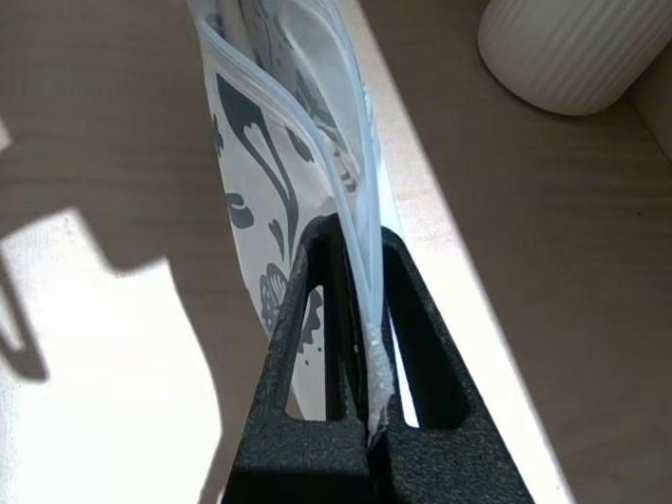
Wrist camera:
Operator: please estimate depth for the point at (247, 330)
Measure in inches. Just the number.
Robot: 9.2
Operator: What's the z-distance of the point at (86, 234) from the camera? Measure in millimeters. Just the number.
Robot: 238
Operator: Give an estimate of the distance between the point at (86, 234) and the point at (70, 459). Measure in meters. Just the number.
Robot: 0.088
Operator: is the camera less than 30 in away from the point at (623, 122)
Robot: Yes
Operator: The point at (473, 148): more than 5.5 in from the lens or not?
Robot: Yes
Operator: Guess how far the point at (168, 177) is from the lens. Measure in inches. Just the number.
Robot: 10.3
